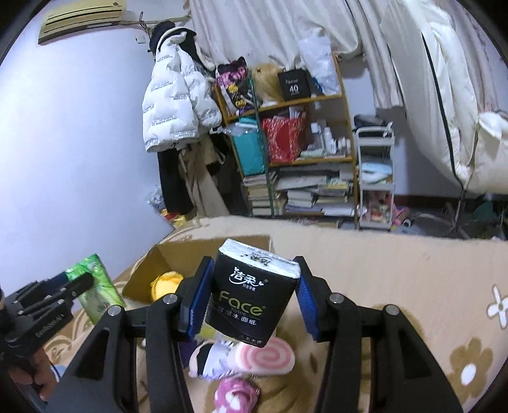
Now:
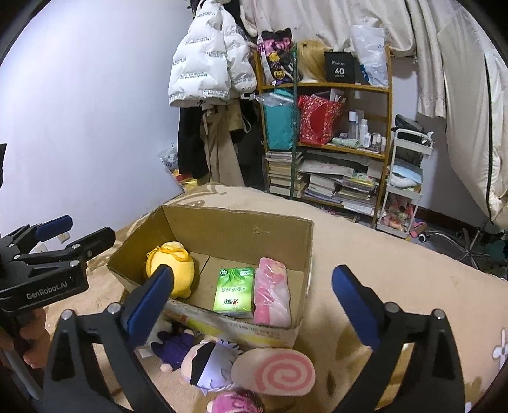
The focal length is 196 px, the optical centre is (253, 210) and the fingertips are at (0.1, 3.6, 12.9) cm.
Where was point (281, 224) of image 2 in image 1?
[250, 242]
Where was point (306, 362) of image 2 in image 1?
[284, 346]
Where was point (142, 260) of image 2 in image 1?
[148, 289]
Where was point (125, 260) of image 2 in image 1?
[134, 290]
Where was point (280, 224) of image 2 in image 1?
[249, 242]
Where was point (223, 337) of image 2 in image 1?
[219, 338]
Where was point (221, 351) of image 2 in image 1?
[218, 348]
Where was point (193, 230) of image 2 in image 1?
[184, 260]
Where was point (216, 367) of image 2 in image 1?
[215, 359]
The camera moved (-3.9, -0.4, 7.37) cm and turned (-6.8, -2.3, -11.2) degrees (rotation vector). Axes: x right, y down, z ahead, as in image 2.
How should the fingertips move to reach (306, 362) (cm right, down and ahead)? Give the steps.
Same point in image 1: (284, 346)
Lens distortion: too large to triangulate
Estimated depth ≈ 15.2 cm
Right of the camera ≈ 5.5 cm
Down from the camera ≈ 15.7 cm
Offset = (right, down, depth) − fingertips = (5.5, 15.7, 15.2) − (0.1, 3.6, 12.9) = (5.4, 12.1, 2.3) cm
Would closing now pinch that exact spot? no
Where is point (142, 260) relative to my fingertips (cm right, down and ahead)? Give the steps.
Same point in image 1: (148, 289)
Lens distortion: too large to triangulate
Estimated depth ≈ 26.5 cm
Right of the camera ≈ -17.3 cm
Down from the camera ≈ 7.8 cm
Offset = (right, down, depth) − fingertips = (-17.3, 7.8, 26.5) − (0.1, 3.6, 12.9) = (-17.4, 4.2, 13.6) cm
Would closing now pinch that exact spot? no
